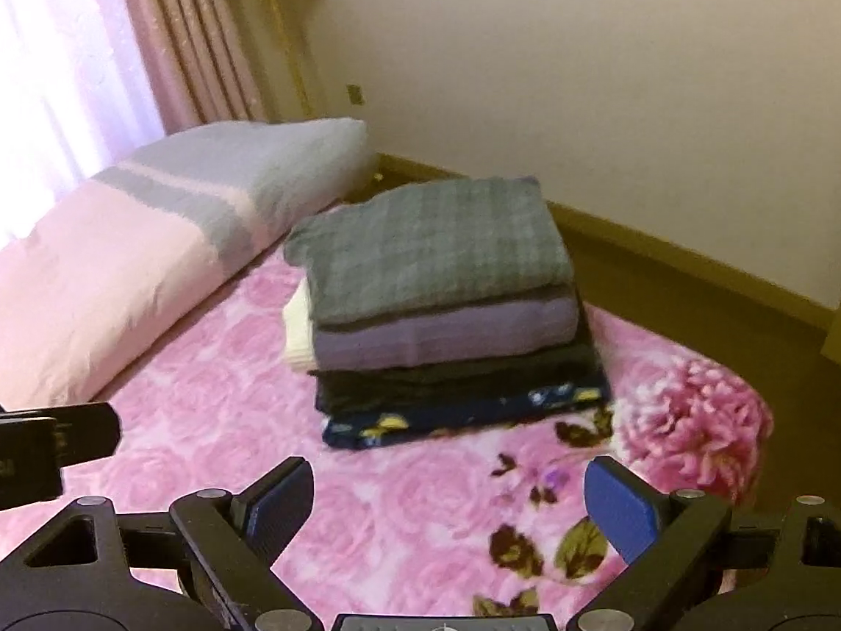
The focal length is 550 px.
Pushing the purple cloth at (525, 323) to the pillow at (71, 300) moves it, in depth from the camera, farther
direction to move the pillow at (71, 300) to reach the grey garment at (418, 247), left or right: right
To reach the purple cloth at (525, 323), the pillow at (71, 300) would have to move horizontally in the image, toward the right.
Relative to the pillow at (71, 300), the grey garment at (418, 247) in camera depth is closer.
